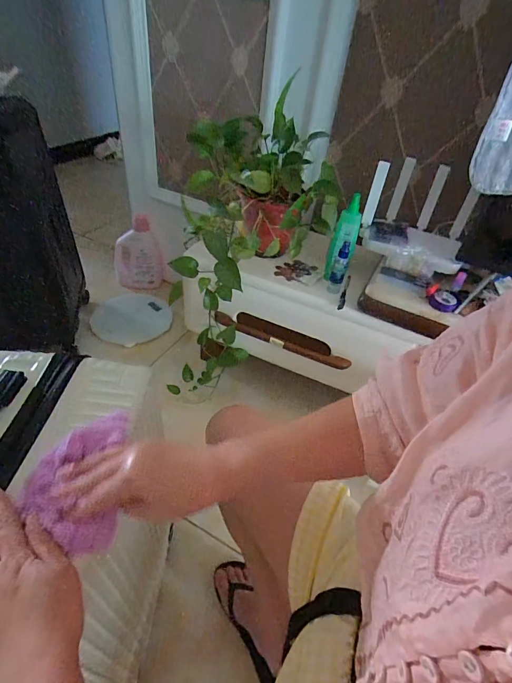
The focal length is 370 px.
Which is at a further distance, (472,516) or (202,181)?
(202,181)

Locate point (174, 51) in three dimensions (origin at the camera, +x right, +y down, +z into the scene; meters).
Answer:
(-0.192, -0.680, 0.858)

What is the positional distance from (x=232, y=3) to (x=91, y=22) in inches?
21.64

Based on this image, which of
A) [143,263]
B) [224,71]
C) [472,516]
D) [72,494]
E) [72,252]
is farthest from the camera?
[143,263]

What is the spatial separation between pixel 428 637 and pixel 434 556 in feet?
0.130

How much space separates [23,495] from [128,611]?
494mm

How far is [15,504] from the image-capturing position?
0.325 meters

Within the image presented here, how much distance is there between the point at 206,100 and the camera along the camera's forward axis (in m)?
1.002

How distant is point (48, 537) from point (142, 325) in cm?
91.0

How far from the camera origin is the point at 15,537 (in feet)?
0.985

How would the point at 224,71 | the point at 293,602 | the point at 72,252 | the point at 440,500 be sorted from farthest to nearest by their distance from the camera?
the point at 72,252 > the point at 224,71 > the point at 293,602 > the point at 440,500

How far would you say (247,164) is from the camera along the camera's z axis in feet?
2.460

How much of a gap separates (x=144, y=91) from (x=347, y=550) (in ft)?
3.876

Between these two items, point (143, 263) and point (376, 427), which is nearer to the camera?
point (376, 427)

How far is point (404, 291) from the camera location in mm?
725

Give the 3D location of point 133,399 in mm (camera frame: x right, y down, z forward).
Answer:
(-146, 69, 433)

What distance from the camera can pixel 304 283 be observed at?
828mm

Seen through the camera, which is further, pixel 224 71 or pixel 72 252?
pixel 72 252

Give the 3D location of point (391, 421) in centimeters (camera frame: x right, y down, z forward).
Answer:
(12.2, 7.2, 33.2)

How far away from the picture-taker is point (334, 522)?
489mm

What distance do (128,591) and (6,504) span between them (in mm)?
497

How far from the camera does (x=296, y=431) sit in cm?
37.1

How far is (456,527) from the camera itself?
20.1 centimetres
